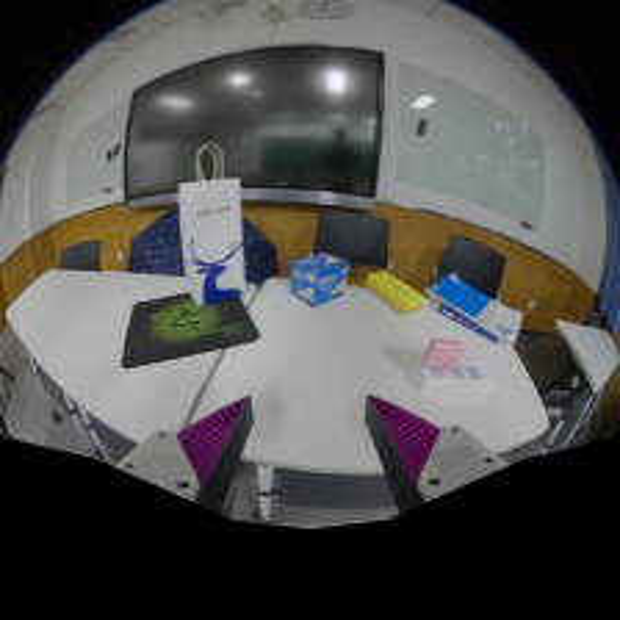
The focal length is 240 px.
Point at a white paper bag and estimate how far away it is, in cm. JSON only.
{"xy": [214, 228], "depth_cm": 47.0}
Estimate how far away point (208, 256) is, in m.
0.49
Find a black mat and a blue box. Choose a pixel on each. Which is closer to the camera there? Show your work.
Black mat: at (186, 327), depth: about 45.9 cm
Blue box: at (319, 278), depth: about 54.1 cm
Compare the depths: 45.9 < 54.1
Closer to the camera: black mat
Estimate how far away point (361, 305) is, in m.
0.60
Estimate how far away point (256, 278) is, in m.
1.29
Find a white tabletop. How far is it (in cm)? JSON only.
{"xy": [319, 347], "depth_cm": 46.0}
